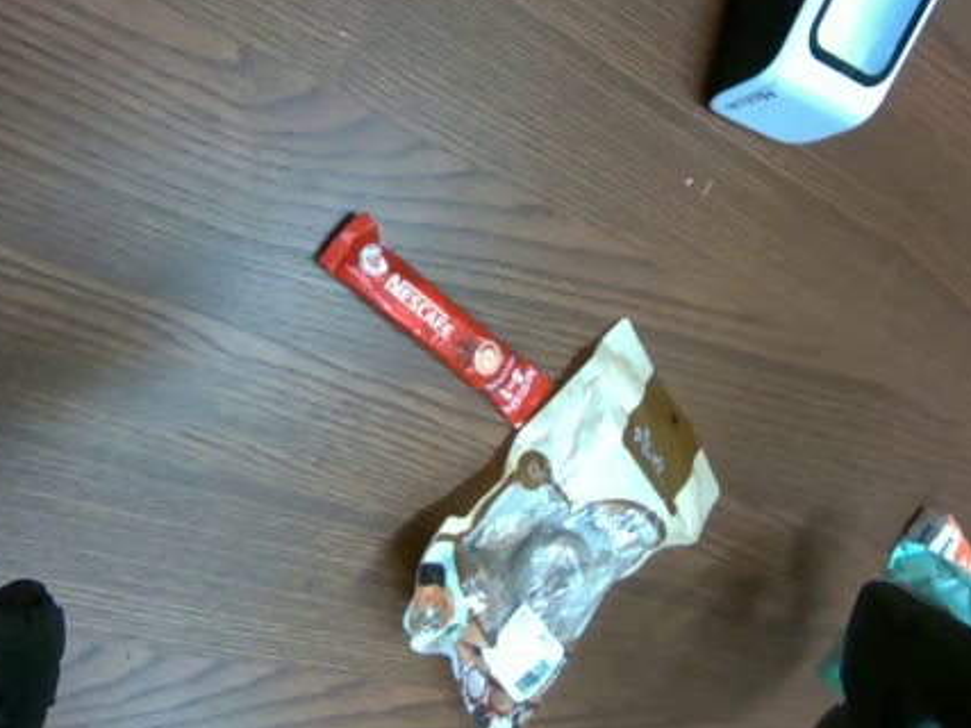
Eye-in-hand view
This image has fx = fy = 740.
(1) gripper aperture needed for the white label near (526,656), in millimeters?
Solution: 39
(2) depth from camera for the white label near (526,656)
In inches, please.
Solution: 16.4
